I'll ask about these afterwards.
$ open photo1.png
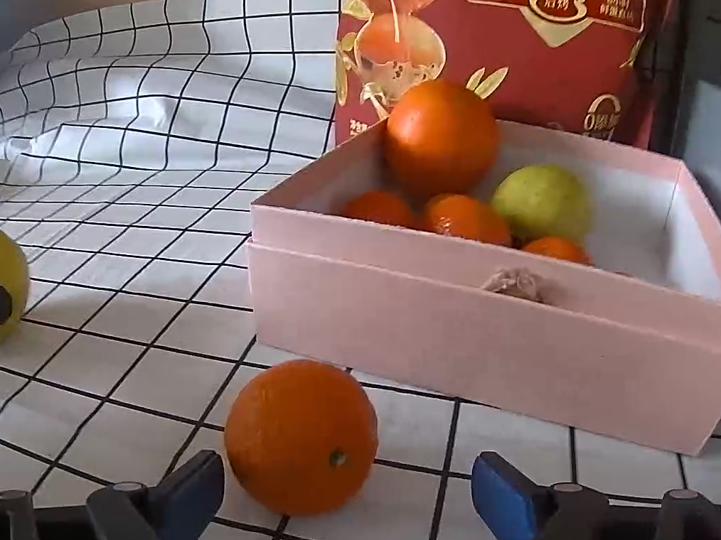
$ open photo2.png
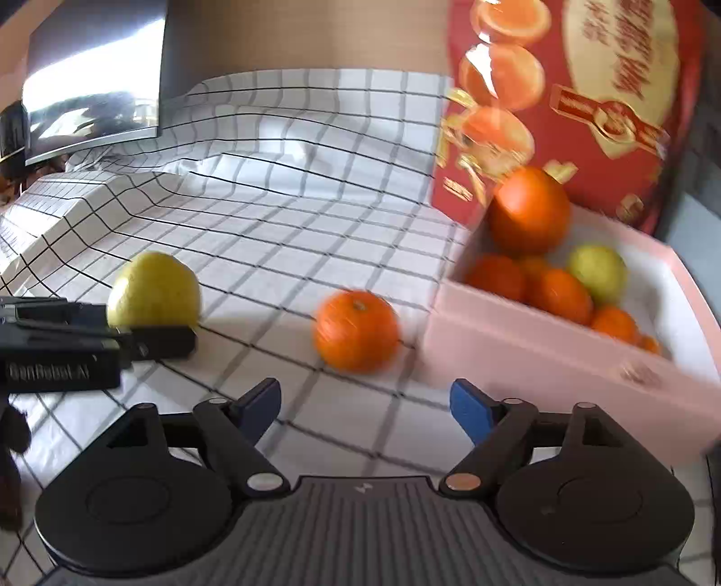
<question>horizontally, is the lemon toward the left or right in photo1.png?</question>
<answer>Right.</answer>
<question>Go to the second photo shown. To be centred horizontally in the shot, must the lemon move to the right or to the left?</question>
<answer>Right.</answer>
